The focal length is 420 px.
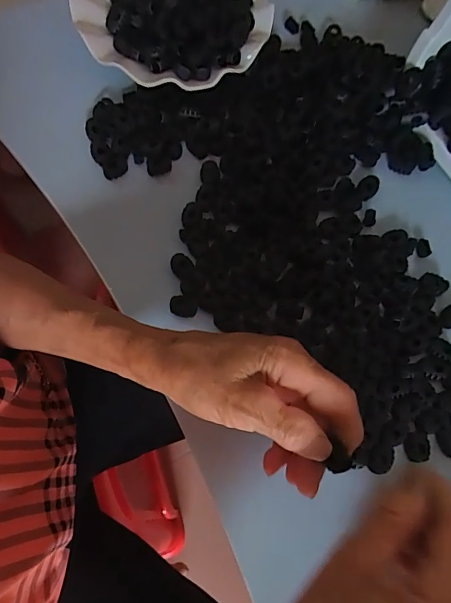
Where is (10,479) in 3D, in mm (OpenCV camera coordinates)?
(-150, 125, 273)

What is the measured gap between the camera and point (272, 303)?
0.346m

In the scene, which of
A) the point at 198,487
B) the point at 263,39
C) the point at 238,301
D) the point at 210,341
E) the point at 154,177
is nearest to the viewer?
the point at 210,341

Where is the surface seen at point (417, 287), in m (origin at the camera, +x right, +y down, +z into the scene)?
(0.155, -0.007, 0.356)

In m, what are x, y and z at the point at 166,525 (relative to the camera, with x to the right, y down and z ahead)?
(-0.116, 0.444, 0.774)

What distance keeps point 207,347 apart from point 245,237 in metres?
0.154

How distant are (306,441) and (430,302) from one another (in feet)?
0.626

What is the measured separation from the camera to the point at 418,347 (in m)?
0.332

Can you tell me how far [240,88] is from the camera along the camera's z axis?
1.390 feet

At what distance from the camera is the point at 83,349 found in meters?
0.277

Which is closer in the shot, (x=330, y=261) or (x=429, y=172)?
(x=330, y=261)

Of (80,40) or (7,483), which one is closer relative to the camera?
(7,483)

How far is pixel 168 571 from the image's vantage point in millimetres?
432

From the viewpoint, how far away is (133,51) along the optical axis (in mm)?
414

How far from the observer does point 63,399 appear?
40.6cm

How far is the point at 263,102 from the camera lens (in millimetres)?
417

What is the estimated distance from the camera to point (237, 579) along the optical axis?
831 millimetres

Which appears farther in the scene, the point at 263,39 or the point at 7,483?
the point at 263,39

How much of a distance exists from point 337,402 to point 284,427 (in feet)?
0.117

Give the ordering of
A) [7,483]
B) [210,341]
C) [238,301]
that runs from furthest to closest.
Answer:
[238,301], [7,483], [210,341]

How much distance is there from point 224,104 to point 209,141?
0.039 meters

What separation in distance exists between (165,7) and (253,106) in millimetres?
113

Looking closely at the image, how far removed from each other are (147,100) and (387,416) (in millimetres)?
341
